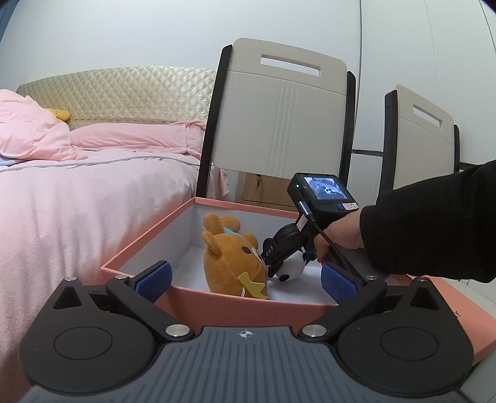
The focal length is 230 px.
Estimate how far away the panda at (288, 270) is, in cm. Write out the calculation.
Actual span ≈ 5.3 cm
Edge pixels: (278, 278), (303, 259)
Apparent span = √((303 - 278)² + (278 - 259)²) = 31 px
Distance from the camera = focal length · actual span / apparent span = 230 · 5.3 / 31 = 39.3 cm
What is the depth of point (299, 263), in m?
0.370
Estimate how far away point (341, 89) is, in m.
0.482
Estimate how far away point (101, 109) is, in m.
1.085
